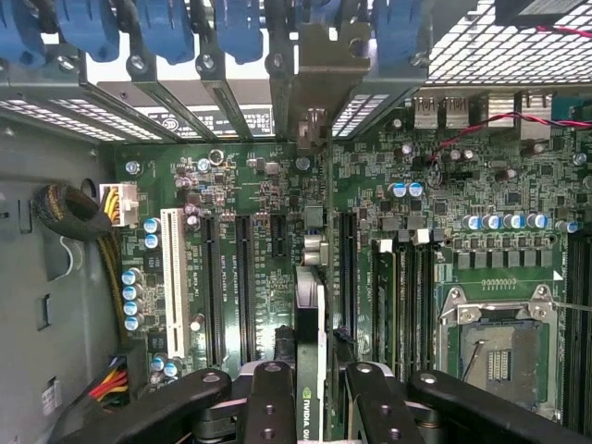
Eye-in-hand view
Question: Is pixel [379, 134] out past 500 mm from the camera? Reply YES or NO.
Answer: NO.

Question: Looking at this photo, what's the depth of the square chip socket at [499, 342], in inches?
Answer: Approx. 8.9 in.

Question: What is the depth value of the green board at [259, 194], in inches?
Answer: Approx. 8.6 in.

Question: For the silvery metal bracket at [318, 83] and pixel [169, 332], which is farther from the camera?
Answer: Pixel [169, 332].

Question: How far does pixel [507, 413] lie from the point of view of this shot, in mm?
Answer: Approx. 80 mm.

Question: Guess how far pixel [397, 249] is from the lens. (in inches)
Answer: Approx. 8.2 in.

